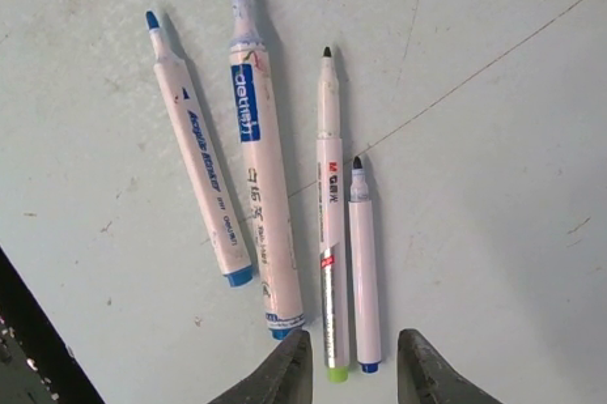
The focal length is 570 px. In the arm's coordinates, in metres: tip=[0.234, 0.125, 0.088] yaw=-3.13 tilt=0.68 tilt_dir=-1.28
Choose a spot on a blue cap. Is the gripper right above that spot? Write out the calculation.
Blue cap: pixel (241, 277)
Going straight down, the gripper lands at: (400, 270)
Gap right in the image ≈ -0.065 m
Gap up in the image ≈ -0.003 m
Image right, in the arm's axes = (cos(yaw), sin(yaw)) = (cos(-3.13), sin(-3.13)) = (-1.000, -0.012)
Image up, in the arm's axes = (-sin(yaw), cos(yaw)) = (0.012, -1.000)
Move = gap right × image right + gap up × image up = -0.065 × (-1.000, -0.012) + (-0.003) × (0.012, -1.000) = (0.065, 0.004) m
Goal = tip + move = (0.234, 0.125) + (0.065, 0.004) = (0.299, 0.129) m
Distance to move = √(0.065² + 0.004²) = 0.065 m
Lined up (within 0.02 m)? 0.065 ≥ 0.02, so no
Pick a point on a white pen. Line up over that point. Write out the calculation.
White pen: pixel (172, 69)
Going straight down, the gripper lands at: (400, 270)
Gap right in the image ≈ -0.088 m
Gap up in the image ≈ 0.079 m
Image right, in the arm's axes = (cos(yaw), sin(yaw)) = (cos(-3.13), sin(-3.13)) = (-1.000, -0.012)
Image up, in the arm's axes = (-sin(yaw), cos(yaw)) = (0.012, -1.000)
Move = gap right × image right + gap up × image up = -0.088 × (-1.000, -0.012) + 0.079 × (0.012, -1.000) = (0.089, -0.078) m
Goal = tip + move = (0.234, 0.125) + (0.089, -0.078) = (0.323, 0.047) m
Distance to move = √(0.089² + (-0.078)²) = 0.118 m
Lined up before the move (within 0.02 m)? 0.118 ≥ 0.02, so no
